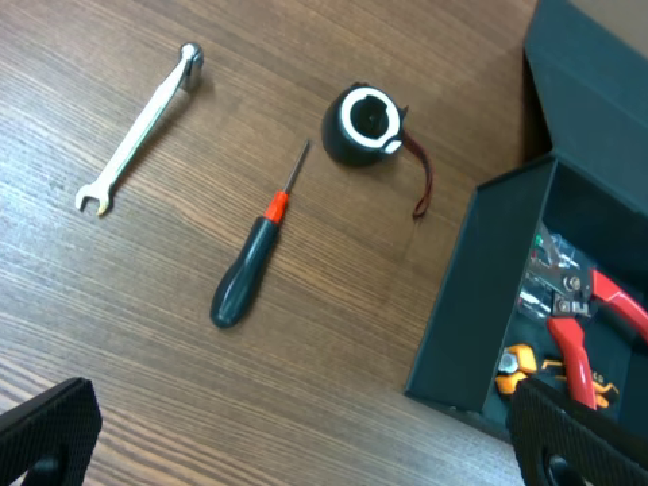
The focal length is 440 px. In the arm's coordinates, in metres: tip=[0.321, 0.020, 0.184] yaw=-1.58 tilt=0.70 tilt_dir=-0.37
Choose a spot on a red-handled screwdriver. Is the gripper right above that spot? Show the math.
Red-handled screwdriver: pixel (242, 281)
Spot straight below the gripper: (217, 352)
Offset right in the picture: about 0.013 m
Offset up in the picture: about 0.045 m
Picture right, in the arm's axes = (cos(yaw), sin(yaw)) = (cos(-1.58), sin(-1.58)) = (-0.009, -1.000)
Picture up, in the arm's axes = (-sin(yaw), cos(yaw)) = (1.000, -0.009)
Move = offset right * picture right + offset up * picture up = 0.013 * (-0.009, -1.000) + 0.045 * (1.000, -0.009) = (0.045, -0.013) m
Target = tip + move = (0.321, 0.020) + (0.045, -0.013) = (0.366, 0.007) m
Length of the move = sqrt(0.045^2 + (-0.013)^2) = 0.047 m
Lined up (within 0.02 m)? 0.047 >= 0.02, so no
